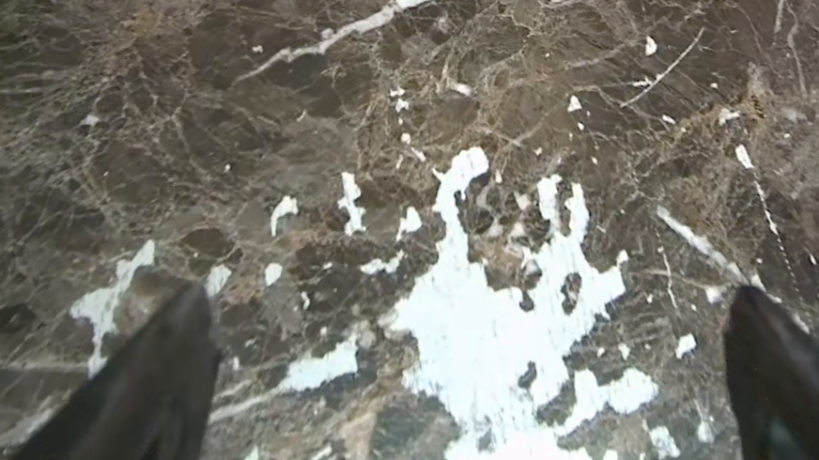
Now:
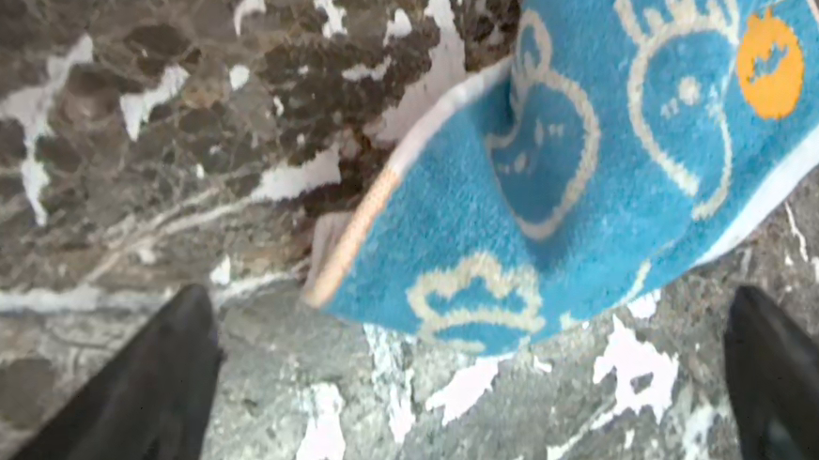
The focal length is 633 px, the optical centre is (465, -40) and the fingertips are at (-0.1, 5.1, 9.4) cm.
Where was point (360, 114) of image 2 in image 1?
[375, 305]
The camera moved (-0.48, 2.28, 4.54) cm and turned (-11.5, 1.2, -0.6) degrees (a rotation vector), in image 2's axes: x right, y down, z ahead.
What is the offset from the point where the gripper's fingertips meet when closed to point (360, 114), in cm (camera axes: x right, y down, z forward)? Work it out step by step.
Match in image 1: (375, 305)
Lens distortion: small, but non-square pixels can throw off triangulation
Estimated depth: about 20.0 cm
Right of the camera: about -3.3 cm
Down from the camera: about 4.5 cm
Offset = (right, down, depth) - fingertips = (-3.3, 4.5, 20.0) - (-0.1, 5.1, 9.4) = (-3.2, -0.6, 10.6) cm
Between the fingers? no
